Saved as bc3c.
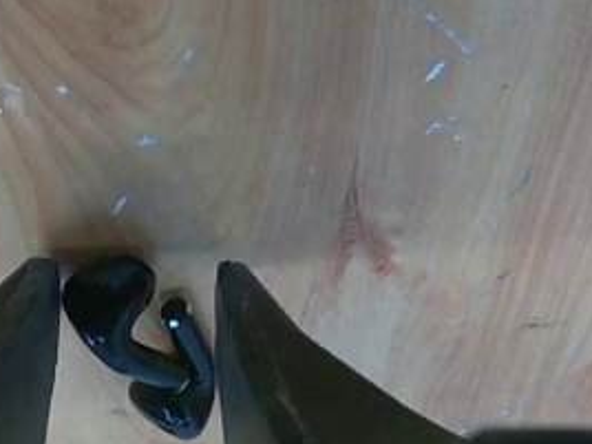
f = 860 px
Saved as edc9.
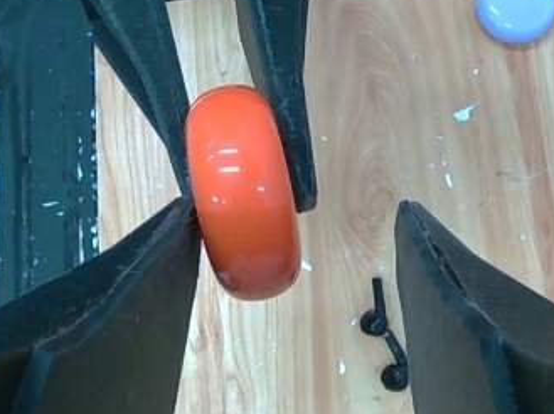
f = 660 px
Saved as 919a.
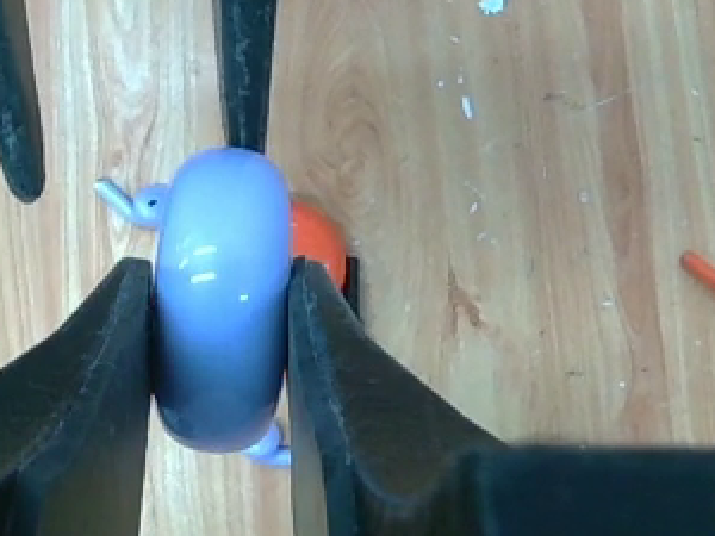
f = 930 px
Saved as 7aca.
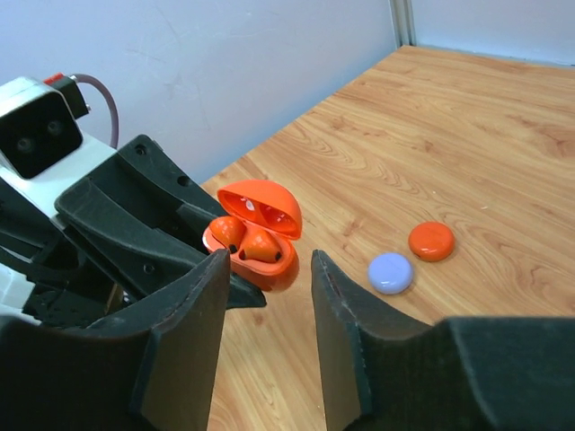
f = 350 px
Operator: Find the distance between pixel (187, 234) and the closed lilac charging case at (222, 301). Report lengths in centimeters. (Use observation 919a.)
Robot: 1.1 cm
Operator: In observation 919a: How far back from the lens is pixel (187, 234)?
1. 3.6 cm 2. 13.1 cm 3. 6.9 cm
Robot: 2.
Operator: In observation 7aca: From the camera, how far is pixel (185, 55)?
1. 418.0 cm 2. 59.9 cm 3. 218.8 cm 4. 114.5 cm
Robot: 2.
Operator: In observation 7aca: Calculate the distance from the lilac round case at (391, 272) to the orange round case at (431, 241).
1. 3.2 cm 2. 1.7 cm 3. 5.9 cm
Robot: 3.
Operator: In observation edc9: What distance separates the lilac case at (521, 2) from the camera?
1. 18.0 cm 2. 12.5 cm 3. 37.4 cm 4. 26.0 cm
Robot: 3.
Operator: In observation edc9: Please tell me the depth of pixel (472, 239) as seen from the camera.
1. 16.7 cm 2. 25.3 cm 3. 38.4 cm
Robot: 3.
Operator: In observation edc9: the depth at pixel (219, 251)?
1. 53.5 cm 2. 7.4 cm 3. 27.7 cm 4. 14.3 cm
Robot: 4.
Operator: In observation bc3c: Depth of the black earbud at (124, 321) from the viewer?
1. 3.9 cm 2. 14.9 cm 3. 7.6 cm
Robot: 2.
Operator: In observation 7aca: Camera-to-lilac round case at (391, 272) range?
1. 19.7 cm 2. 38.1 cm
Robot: 2.
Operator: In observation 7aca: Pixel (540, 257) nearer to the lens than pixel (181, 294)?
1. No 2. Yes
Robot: 1.
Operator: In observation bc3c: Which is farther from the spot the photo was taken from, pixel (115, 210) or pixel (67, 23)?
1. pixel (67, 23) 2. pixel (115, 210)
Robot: 2.
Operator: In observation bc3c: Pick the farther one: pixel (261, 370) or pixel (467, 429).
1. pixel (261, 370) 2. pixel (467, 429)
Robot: 2.
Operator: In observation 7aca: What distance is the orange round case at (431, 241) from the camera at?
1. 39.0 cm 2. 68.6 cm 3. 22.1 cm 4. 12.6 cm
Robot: 1.
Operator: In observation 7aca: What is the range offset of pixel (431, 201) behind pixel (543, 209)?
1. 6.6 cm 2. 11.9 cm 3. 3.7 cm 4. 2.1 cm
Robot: 1.
